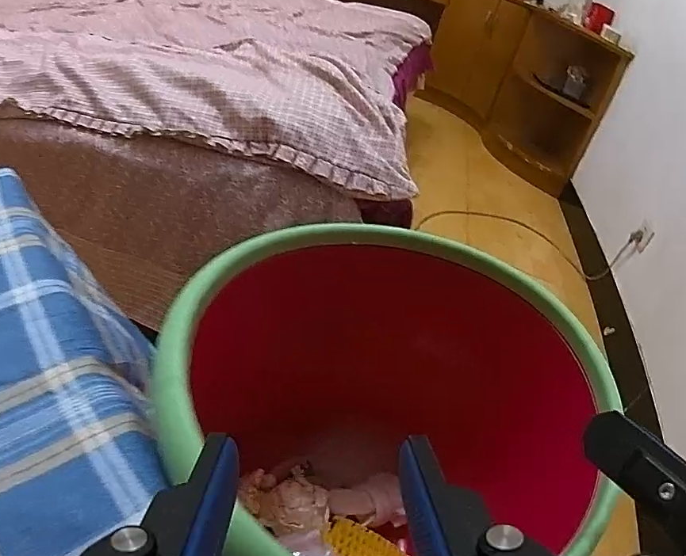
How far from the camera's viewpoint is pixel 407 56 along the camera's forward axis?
136.8cm

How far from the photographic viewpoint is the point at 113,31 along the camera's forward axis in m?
0.879

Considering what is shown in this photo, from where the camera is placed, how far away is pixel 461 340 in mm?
335

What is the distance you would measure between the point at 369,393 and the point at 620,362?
3.899 ft

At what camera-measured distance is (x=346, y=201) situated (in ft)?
2.103

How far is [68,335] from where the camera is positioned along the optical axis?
216mm

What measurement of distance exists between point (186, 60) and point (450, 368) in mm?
640

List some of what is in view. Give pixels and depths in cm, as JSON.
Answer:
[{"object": "bin", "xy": [173, 353], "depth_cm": 19.3}, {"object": "bed", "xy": [109, 60], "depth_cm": 65.6}]

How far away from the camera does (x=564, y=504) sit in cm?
22.8

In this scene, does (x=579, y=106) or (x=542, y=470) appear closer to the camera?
(x=542, y=470)

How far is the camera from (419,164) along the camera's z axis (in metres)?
1.961

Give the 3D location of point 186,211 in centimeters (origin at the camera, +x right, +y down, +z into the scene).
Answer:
(-20.9, -9.3, 63.1)

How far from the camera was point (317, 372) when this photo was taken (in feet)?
1.163

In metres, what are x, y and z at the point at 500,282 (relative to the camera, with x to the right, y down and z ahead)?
(0.103, 0.002, 0.310)

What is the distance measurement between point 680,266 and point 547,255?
0.616 m

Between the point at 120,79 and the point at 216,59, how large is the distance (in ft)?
0.543

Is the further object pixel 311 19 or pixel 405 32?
pixel 405 32

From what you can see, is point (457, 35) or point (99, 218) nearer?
point (99, 218)
